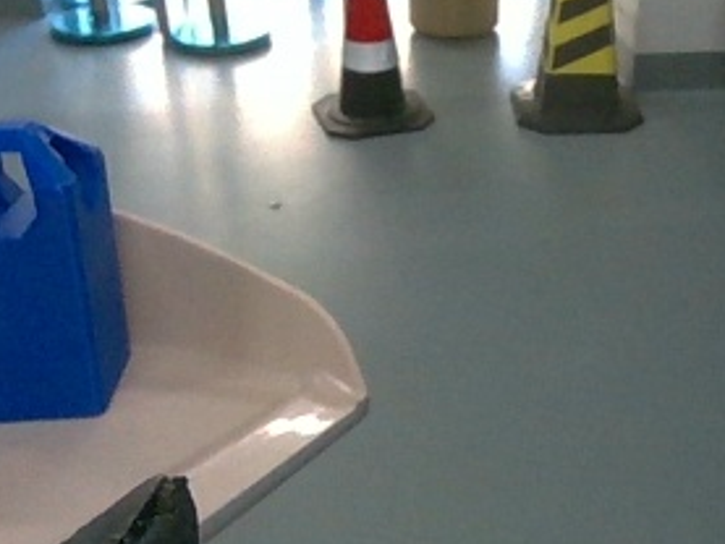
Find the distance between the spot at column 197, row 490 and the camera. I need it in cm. Approx. 31.7 cm.
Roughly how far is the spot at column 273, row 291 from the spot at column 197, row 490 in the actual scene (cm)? Approx. 7.8 cm.
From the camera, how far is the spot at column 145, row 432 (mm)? Approx. 350 mm.
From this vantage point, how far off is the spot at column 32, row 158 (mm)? Approx. 336 mm.
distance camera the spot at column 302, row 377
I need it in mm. Approx. 361 mm.
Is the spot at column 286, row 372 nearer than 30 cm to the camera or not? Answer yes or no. No.
